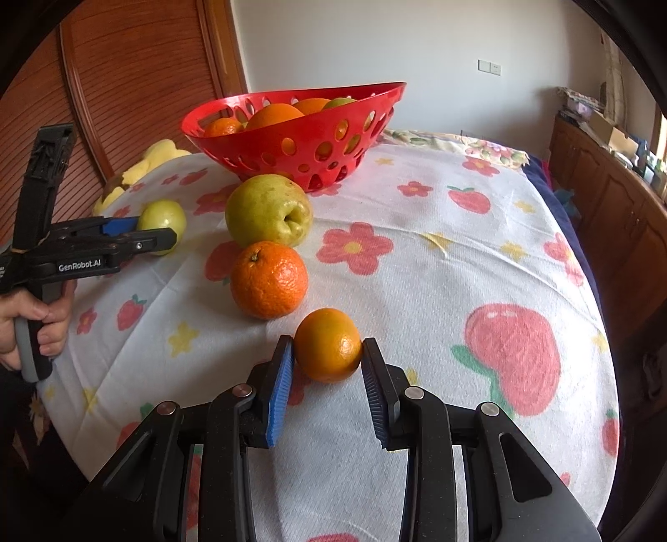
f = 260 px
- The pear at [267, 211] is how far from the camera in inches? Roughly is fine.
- about 6 inches
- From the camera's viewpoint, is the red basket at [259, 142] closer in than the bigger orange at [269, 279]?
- no
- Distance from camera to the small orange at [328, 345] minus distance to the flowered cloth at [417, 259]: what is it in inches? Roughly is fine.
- about -3 inches
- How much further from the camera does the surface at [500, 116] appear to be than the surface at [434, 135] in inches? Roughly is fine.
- about 11 inches
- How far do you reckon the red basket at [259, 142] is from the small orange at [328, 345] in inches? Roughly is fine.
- about 6 inches
